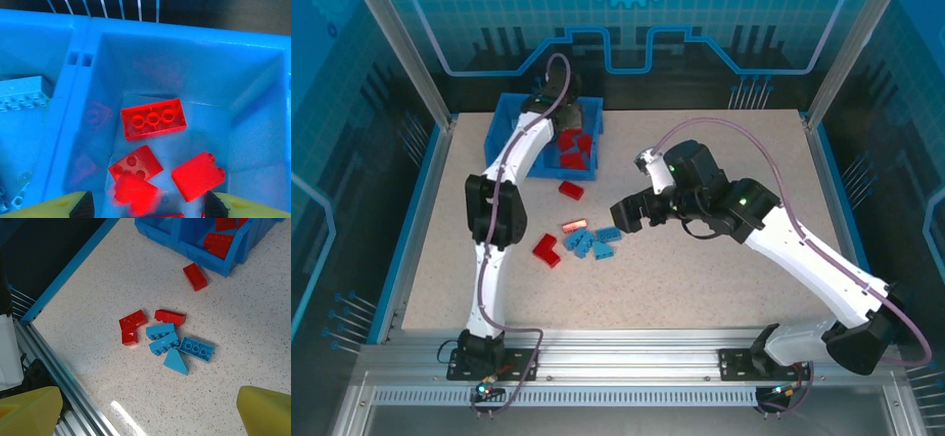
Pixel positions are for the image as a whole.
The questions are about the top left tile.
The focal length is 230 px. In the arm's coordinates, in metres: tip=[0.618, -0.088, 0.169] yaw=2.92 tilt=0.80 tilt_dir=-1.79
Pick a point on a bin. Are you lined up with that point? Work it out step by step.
Bin: at (192, 30)
Where the gripper would land if it went straight down: (149, 200)
Error right in the picture ≈ 0.031 m
Error up in the picture ≈ 0.117 m
Picture right, in the arm's axes = (cos(yaw), sin(yaw)) = (cos(2.92), sin(2.92)) = (-0.976, 0.220)
Picture up, in the arm's axes = (-sin(yaw), cos(yaw)) = (-0.220, -0.976)
Move = error right × picture right + error up × picture up = 0.031 × (-0.976, 0.220) + 0.117 × (-0.220, -0.976) = (-0.056, -0.107) m
Goal = tip + move = (0.618, -0.088) + (-0.056, -0.107) = (0.562, -0.195) m
Distance to move = √((-0.056)² + (-0.107)²) = 0.121 m
Lined up (within 0.02 m)? 0.121 ≥ 0.02, so no
